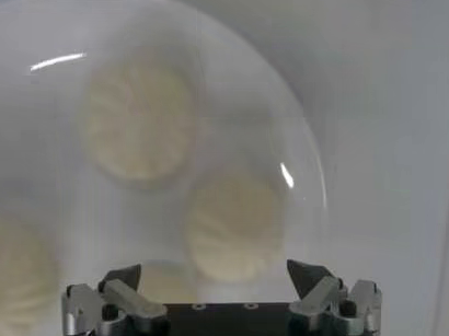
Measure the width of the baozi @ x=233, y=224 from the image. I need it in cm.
The baozi @ x=233, y=224 has a width of 8.1cm.

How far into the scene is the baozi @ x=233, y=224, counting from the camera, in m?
The baozi @ x=233, y=224 appears at a camera distance of 0.283m.

